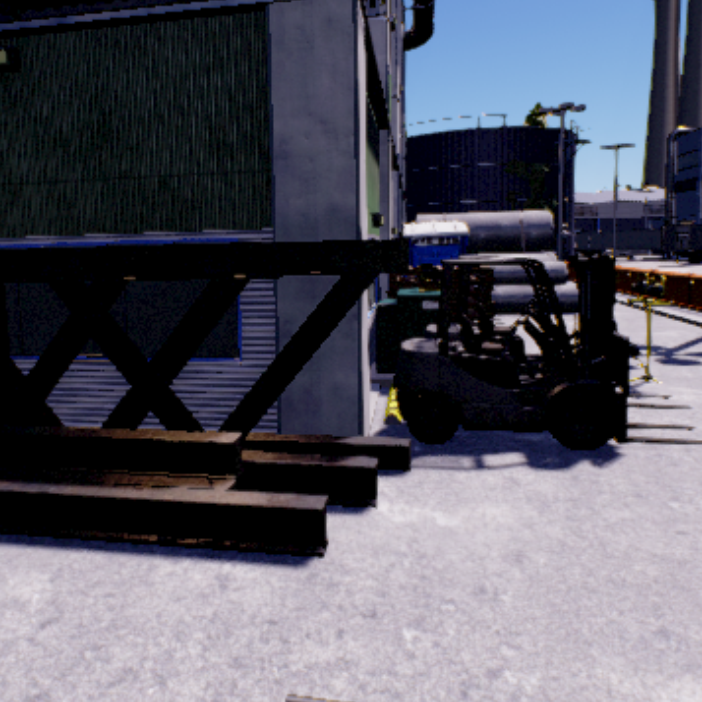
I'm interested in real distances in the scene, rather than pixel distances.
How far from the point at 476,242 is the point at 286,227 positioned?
70.8ft

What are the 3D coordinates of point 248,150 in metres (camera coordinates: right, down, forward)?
(-1.21, -2.33, 7.06)

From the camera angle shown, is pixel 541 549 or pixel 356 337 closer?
pixel 541 549

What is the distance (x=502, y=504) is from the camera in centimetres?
611

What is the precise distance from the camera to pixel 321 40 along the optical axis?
21.6 ft

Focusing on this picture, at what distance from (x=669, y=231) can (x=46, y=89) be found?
64455 mm

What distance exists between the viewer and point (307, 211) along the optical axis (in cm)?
691

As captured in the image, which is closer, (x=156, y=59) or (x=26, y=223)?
(x=156, y=59)

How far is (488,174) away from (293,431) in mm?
51892

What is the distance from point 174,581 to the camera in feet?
15.2

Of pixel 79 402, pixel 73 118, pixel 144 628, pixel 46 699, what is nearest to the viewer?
pixel 46 699

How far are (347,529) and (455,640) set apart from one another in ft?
5.35

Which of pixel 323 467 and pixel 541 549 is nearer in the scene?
pixel 541 549

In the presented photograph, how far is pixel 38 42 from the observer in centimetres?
707

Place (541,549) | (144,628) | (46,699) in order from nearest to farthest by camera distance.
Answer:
(46,699) < (144,628) < (541,549)

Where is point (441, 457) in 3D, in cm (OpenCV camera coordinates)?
(98, 119, 741)

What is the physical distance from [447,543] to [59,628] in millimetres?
2960

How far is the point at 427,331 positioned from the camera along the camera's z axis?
960 centimetres

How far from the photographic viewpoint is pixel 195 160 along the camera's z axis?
7137 mm

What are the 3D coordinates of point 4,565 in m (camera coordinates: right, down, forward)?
(-2.73, 1.67, 4.77)

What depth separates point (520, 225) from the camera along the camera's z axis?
27211 mm

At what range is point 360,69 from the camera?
6917 mm

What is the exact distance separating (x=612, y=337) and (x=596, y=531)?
114 inches
